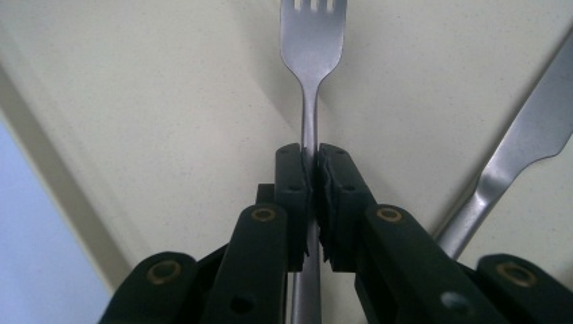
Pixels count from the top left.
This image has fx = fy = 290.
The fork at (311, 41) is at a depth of 10.0 cm.
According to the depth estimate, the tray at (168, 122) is 13.3 cm from the camera.
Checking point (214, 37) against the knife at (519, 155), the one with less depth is the knife at (519, 155).
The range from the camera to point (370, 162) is 12.4 cm.
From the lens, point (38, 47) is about 14.4 cm away.
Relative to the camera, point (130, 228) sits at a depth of 12.8 cm.
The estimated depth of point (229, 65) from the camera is 13.5 cm.
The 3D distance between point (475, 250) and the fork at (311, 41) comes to 10.2 cm.
